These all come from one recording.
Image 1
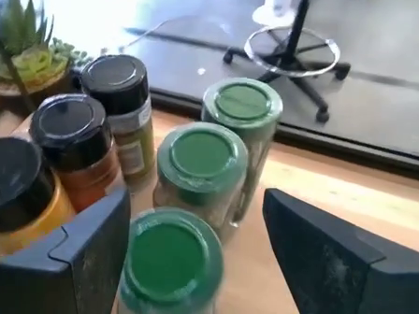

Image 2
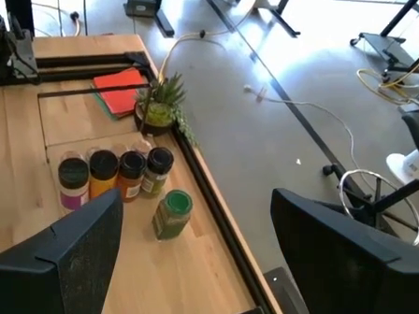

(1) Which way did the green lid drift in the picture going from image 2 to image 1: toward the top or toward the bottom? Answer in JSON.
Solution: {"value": "toward the top"}
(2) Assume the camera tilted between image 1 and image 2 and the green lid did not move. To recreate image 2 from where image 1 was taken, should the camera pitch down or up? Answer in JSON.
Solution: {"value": "up"}
